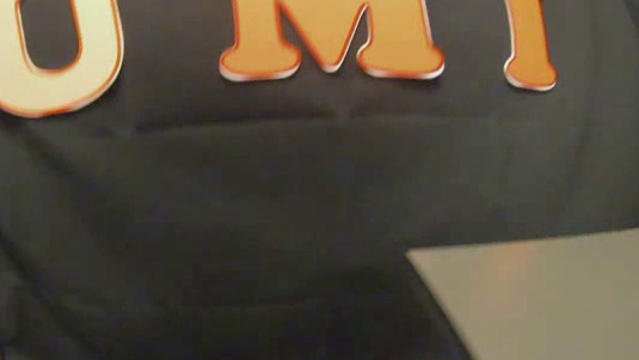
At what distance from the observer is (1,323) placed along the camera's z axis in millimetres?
528

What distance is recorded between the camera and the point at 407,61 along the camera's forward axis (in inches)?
22.66

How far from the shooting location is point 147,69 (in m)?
0.49

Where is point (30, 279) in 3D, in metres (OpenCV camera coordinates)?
(-0.525, 0.201, 0.540)

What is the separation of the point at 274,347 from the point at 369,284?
0.23m

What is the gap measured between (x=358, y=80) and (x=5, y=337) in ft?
2.92

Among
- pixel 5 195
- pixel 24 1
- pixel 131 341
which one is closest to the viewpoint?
pixel 24 1

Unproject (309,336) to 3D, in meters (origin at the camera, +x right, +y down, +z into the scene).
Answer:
(-0.004, 0.340, 0.690)

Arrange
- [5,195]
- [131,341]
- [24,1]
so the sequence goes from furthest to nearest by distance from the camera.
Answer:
1. [131,341]
2. [5,195]
3. [24,1]

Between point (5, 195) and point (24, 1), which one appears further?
point (5, 195)

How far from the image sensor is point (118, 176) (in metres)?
0.53

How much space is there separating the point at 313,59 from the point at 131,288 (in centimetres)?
53.1

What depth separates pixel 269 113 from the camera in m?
0.56

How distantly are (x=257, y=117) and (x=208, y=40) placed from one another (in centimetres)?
14.9

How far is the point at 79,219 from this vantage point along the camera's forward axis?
53.2 cm

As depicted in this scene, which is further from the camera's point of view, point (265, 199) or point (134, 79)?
point (265, 199)

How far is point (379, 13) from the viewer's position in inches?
21.36

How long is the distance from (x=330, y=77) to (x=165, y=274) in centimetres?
45.5

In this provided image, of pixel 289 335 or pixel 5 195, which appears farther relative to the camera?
pixel 289 335

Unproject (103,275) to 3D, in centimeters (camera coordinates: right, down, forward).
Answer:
(-36.9, 18.6, 56.9)

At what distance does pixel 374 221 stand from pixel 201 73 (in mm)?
381

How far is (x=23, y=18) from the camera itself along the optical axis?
417 mm

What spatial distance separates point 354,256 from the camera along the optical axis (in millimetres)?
657
